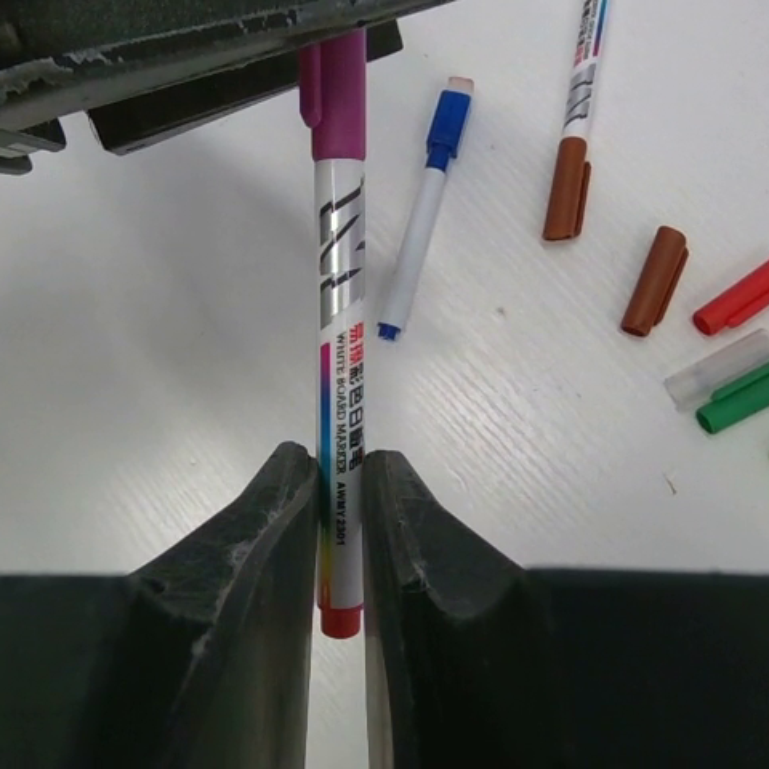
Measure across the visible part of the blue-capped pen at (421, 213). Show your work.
Actual size ≈ 11.3 cm
Edges: (385, 338), (461, 79)
Apparent size = √((461 - 385)² + (338 - 79)²) = 270 px
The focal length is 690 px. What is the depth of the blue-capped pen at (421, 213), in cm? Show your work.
Depth = focal length × actual size / apparent size = 690 × 11.3 / 270 = 28.9 cm
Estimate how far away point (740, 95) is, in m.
0.273
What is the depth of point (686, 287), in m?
0.264
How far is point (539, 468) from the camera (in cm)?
26.1
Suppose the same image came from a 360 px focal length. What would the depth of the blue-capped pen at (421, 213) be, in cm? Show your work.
Depth = focal length × actual size / apparent size = 360 × 11.3 / 270 = 15.1 cm
